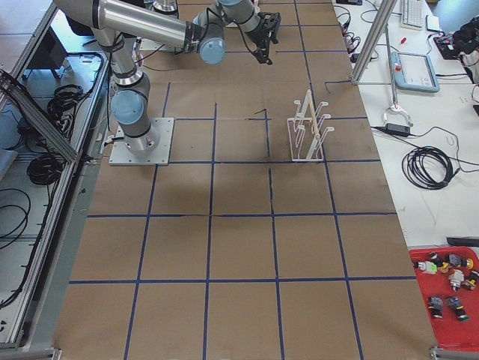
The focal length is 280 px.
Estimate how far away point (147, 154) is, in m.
1.187
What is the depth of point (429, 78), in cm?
149.5
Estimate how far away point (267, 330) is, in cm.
87.1
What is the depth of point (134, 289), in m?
0.934
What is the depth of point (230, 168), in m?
1.163
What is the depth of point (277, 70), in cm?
145.7
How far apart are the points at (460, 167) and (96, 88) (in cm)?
253.7
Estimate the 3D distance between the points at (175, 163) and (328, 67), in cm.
95.6
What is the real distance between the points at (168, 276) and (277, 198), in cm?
49.1
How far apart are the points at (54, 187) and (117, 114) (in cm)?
119.2
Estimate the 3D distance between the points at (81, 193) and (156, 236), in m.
1.305
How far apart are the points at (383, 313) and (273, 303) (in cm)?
35.2
